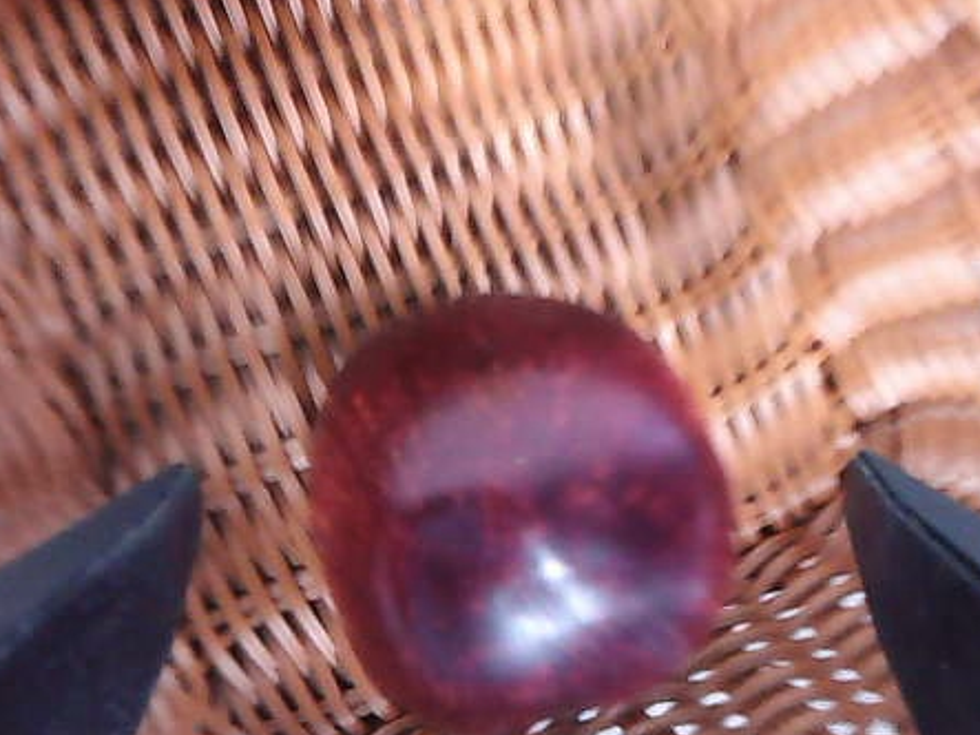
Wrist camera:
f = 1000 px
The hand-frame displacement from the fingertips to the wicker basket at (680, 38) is 1.2 inches right, 1.5 inches up and 3.8 inches forward.
